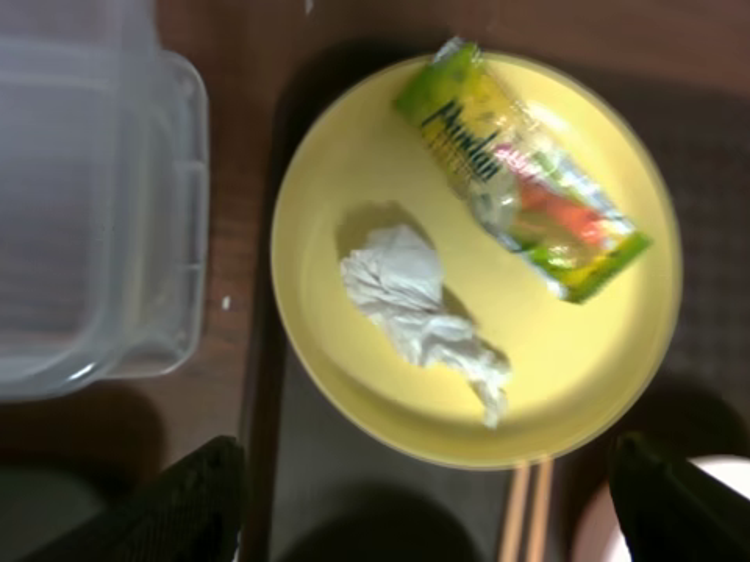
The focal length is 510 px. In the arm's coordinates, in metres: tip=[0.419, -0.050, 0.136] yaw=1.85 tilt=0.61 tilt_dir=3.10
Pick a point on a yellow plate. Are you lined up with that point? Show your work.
Yellow plate: pixel (364, 184)
Going straight down, the gripper lands at: (360, 395)
Gap right in the image ≈ 0.001 m
Gap up in the image ≈ 0.095 m
Image right, in the arm's axes = (cos(yaw), sin(yaw)) = (cos(1.85), sin(1.85)) = (-0.276, 0.961)
Image up, in the arm's axes = (-sin(yaw), cos(yaw)) = (-0.961, -0.276)
Move = gap right × image right + gap up × image up = 0.001 × (-0.276, 0.961) + 0.095 × (-0.961, -0.276) = (-0.092, -0.025) m
New position = tip + move = (0.419, -0.050) + (-0.092, -0.025) = (0.327, -0.075) m
Length of the move = √((-0.092)² + (-0.025)²) = 0.095 m
Lined up (within 0.02 m)? 0.095 ≥ 0.02, so no
